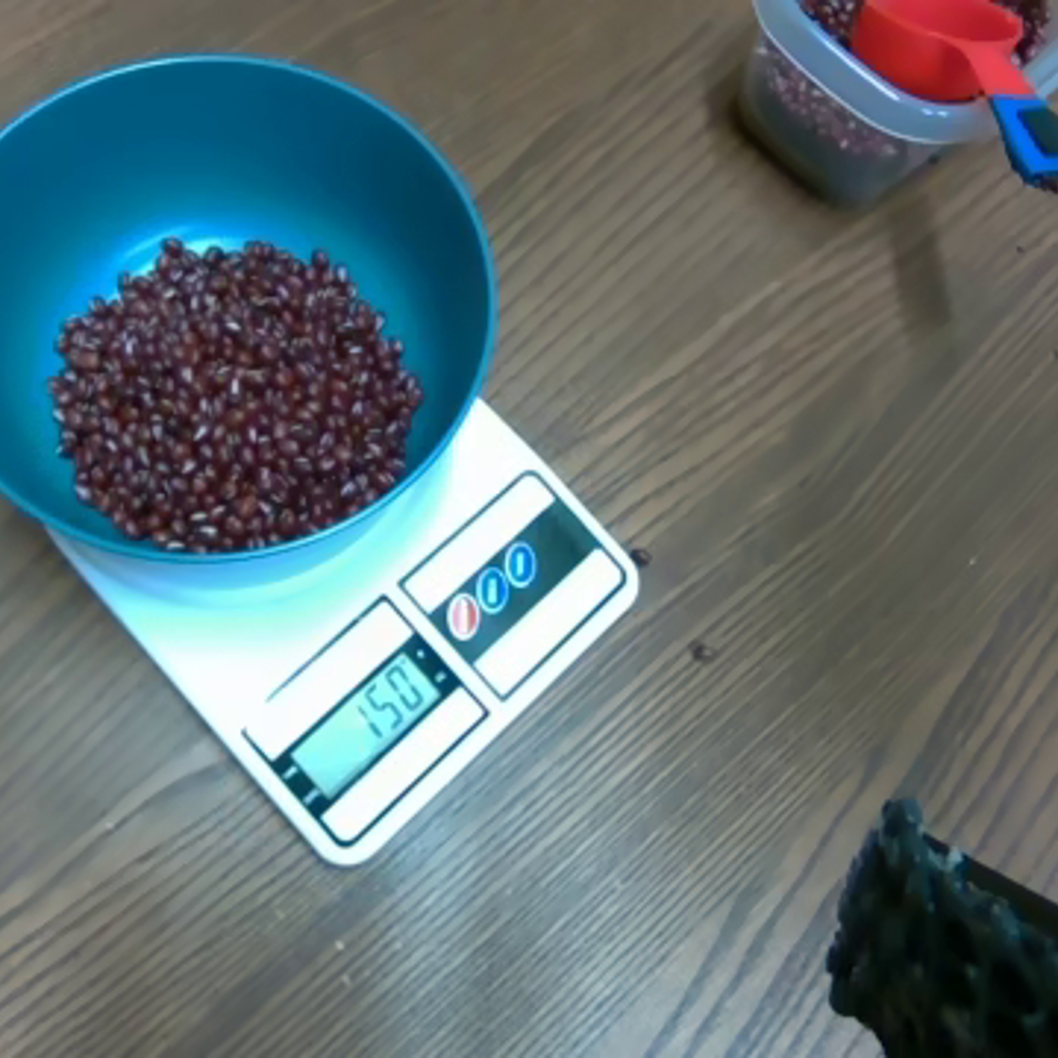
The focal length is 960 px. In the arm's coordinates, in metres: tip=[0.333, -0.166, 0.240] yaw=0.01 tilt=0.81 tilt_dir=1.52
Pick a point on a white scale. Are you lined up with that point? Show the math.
White scale: at (357, 659)
Spot straight below the gripper: (353, 875)
Offset right in the picture: about -0.001 m
Offset up in the picture: about 0.070 m
Picture right, in the arm's axes = (cos(yaw), sin(yaw)) = (cos(0.01), sin(0.01)) = (1.000, 0.010)
Picture up, in the arm's axes = (-sin(yaw), cos(yaw)) = (-0.010, 1.000)
Move = offset right * picture right + offset up * picture up = -0.001 * (1.000, 0.010) + 0.070 * (-0.010, 1.000) = (-0.002, 0.070) m
Goal = tip + move = (0.333, -0.166) + (-0.002, 0.070) = (0.331, -0.096) m
Length of the move = sqrt((-0.002)^2 + 0.070^2) = 0.070 m
Lined up (within 0.02 m)? 0.070 >= 0.02, so no
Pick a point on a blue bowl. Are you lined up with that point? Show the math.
Blue bowl: at (207, 148)
Spot straight below the gripper: (353, 875)
Offset right in the picture: about -0.059 m
Offset up in the picture: about 0.234 m
Picture right, in the arm's axes = (cos(yaw), sin(yaw)) = (cos(0.01), sin(0.01)) = (1.000, 0.010)
Picture up, in the arm's axes = (-sin(yaw), cos(yaw)) = (-0.010, 1.000)
Move = offset right * picture right + offset up * picture up = -0.059 * (1.000, 0.010) + 0.234 * (-0.010, 1.000) = (-0.061, 0.233) m
Goal = tip + move = (0.333, -0.166) + (-0.061, 0.233) = (0.272, 0.067) m
Length of the move = sqrt((-0.061)^2 + 0.233^2) = 0.241 m
Lined up (within 0.02 m)? 0.241 >= 0.02, so no
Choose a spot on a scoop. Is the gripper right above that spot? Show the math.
Scoop: at (938, 45)
Spot straight below the gripper: (353, 875)
Offset right in the picture: about 0.222 m
Offset up in the picture: about 0.313 m
Picture right, in the arm's axes = (cos(yaw), sin(yaw)) = (cos(0.01), sin(0.01)) = (1.000, 0.010)
Picture up, in the arm's axes = (-sin(yaw), cos(yaw)) = (-0.010, 1.000)
Move = offset right * picture right + offset up * picture up = 0.222 * (1.000, 0.010) + 0.313 * (-0.010, 1.000) = (0.219, 0.315) m
Goal = tip + move = (0.333, -0.166) + (0.219, 0.315) = (0.552, 0.149) m
Length of the move = sqrt(0.219^2 + 0.315^2) = 0.384 m
Lined up (within 0.02 m)? 0.384 >= 0.02, so no
